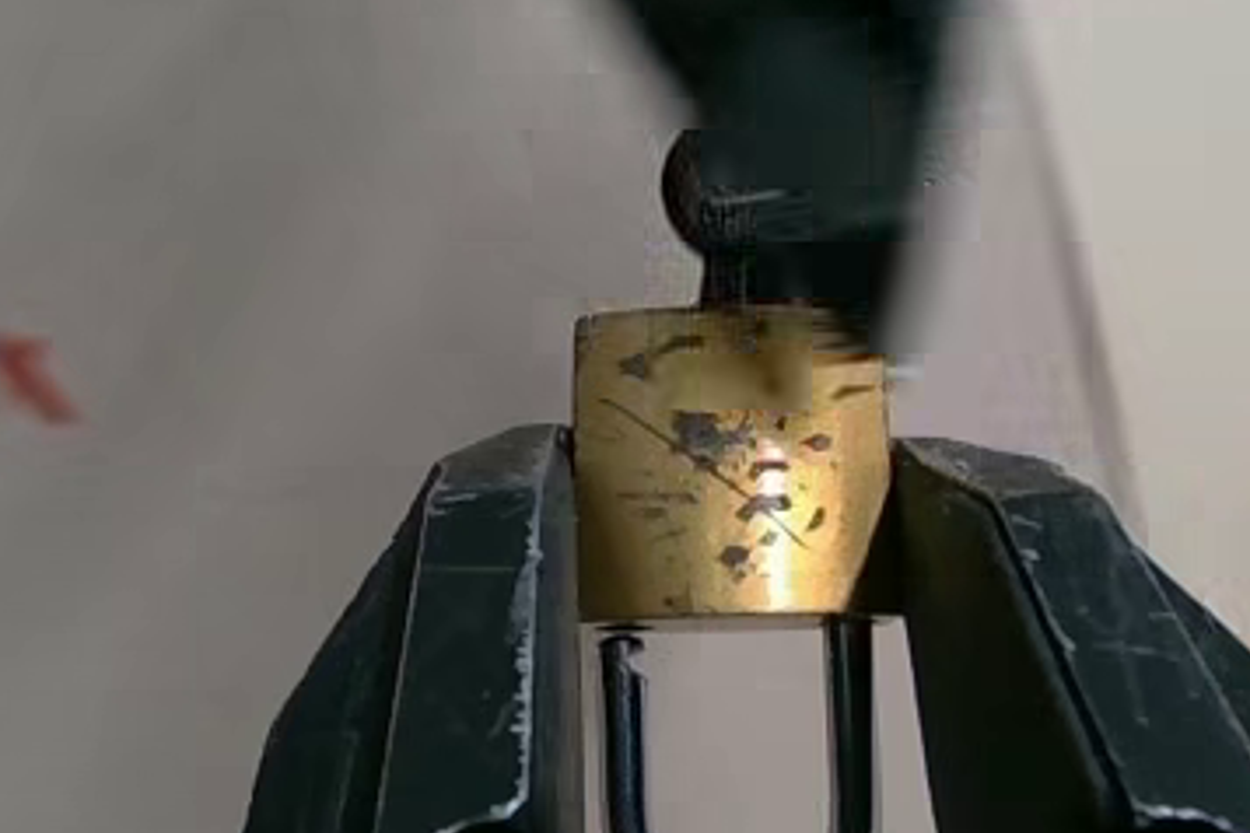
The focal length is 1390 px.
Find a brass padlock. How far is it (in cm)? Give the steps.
Pixel: (730, 463)
Endpoints: (572, 468), (887, 460)
Size in the image = sqrt((887 - 572)^2 + (468 - 460)^2) = 315 px
Real size ≈ 2.3 cm
Depth = focal length * real size / size in the image = 1390 * 2.3 / 315 = 10.1 cm
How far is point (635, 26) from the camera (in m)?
0.106
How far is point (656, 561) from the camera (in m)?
0.095
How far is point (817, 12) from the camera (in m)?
0.102
